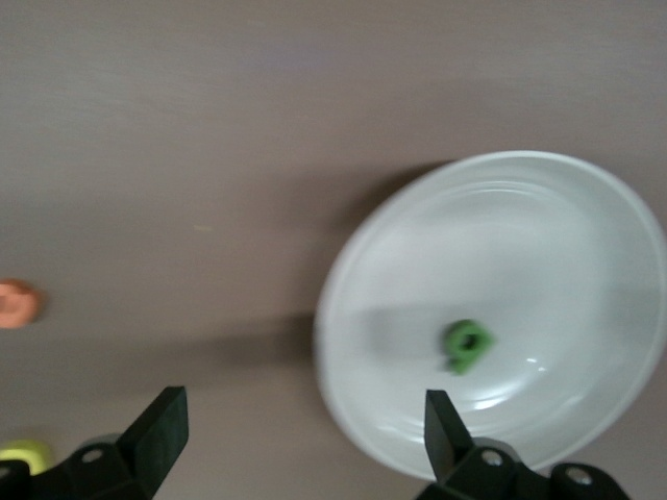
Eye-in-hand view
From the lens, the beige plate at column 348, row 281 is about 21.4 centimeters away.
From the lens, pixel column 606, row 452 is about 28.1 centimeters away.
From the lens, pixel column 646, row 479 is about 29.1 centimeters away.
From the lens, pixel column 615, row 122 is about 21.9 centimeters away.
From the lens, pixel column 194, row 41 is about 18.9 centimeters away.
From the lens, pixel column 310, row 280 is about 22.7 centimeters away.
